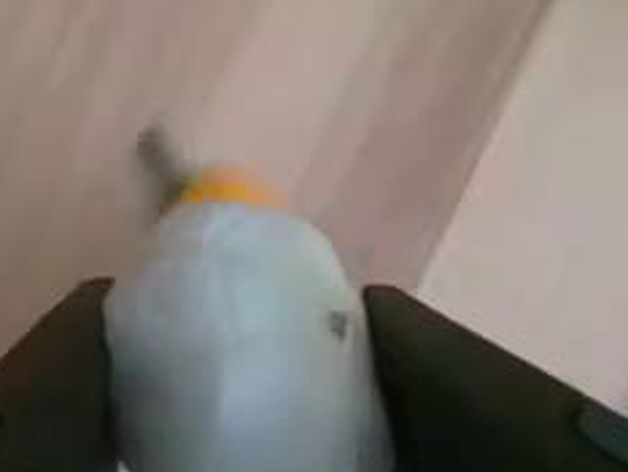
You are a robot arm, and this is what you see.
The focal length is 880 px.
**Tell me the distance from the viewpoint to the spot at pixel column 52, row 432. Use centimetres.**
6.7

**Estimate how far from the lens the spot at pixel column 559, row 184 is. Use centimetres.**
16.0

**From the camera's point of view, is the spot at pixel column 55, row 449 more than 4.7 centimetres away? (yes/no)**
yes

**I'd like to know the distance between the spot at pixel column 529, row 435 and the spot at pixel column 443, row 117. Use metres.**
0.088

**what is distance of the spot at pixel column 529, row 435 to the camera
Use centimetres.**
7.5

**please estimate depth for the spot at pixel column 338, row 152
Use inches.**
5.8

